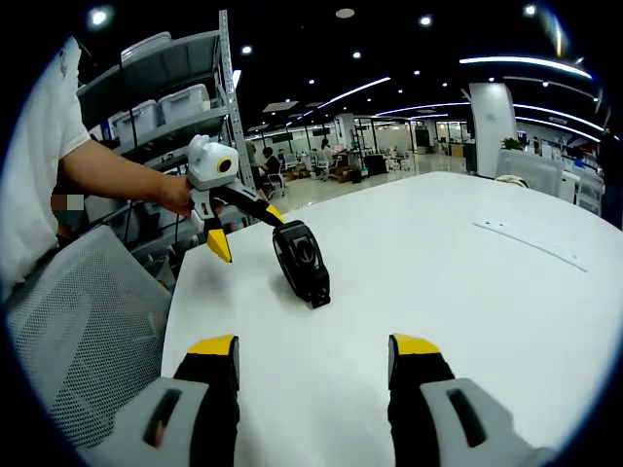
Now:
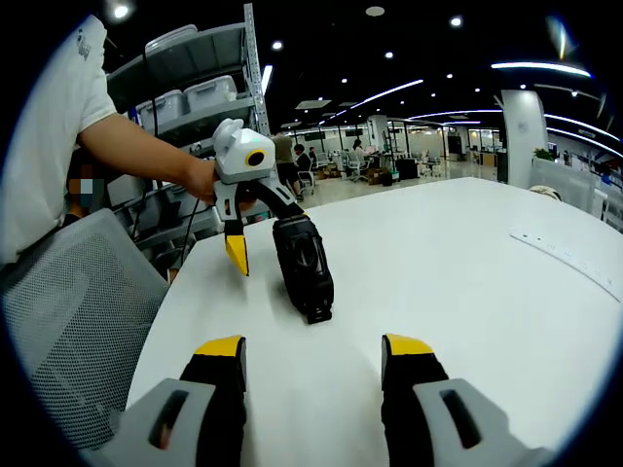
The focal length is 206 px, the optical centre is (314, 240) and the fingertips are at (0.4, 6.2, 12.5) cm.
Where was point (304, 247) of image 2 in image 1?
[305, 247]
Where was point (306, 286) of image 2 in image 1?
[306, 278]
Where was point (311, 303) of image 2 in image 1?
[312, 291]
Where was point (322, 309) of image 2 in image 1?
[323, 295]
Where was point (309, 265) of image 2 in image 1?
[309, 261]
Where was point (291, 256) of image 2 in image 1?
[296, 255]
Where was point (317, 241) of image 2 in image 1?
[314, 241]
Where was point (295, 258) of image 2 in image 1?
[299, 256]
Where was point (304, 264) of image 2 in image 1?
[306, 260]
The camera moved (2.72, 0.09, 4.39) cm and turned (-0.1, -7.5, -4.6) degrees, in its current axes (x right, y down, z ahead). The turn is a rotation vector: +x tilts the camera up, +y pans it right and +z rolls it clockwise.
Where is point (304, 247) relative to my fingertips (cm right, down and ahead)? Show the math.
In image 1: (305, 247)
Lens distortion: small
Corrected for the turn = (305, 247) rotated by (0.1, 7.5, 4.6) degrees = (331, 247)
Disparity in x = 331 - 304 = 27 px
Pixels from centre = 331 - 314 = 17 px
Depth = (focal length × move right - pixels from centre × move ahead) / disparity = (206 × 2.72 - 17 × 4.39) / 27 = (560.32 - 74.63) / 27 = 485.69 / 27 = 18.0 cm
Right of the camera = (x - centre x) × depth / focal length = (304 - 314) × 18.0 / 206 = -0.9 cm
Down from the camera = (y - centre y) × depth / focal length = (247 - 240) × 18.0 / 206 = 0.6 cm
From the fingertips = (right, down, depth) - fingertips = (-0.9, 0.6, 18.0) - (0.4, 6.2, 12.5) = (-1.3, -5.6, 5.5) cm
Between the fingers? no
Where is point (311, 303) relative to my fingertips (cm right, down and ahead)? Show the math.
In image 1: (312, 291)
Lens distortion: small
Corrected for the turn = (312, 291) rotated by (0.1, 7.5, 4.6) degrees = (335, 292)
Disparity in x = 335 - 311 = 24 px
Pixels from centre = 335 - 314 = 21 px
Depth = (focal length × move right - pixels from centre × move ahead) / disparity = (206 × 2.72 - 21 × 4.39) / 24 = (560.32 - 92.19) / 24 = 468.13 / 24 = 19.5 cm
Right of the camera = (x - centre x) × depth / focal length = (311 - 314) × 19.5 / 206 = -0.3 cm
Down from the camera = (y - centre y) × depth / focal length = (303 - 240) × 19.5 / 206 = 6.0 cm
From the fingertips = (right, down, depth) - fingertips = (-0.3, 6.0, 19.5) - (0.4, 6.2, 12.5) = (-0.7, -0.2, 7.0) cm
Between the fingers? no
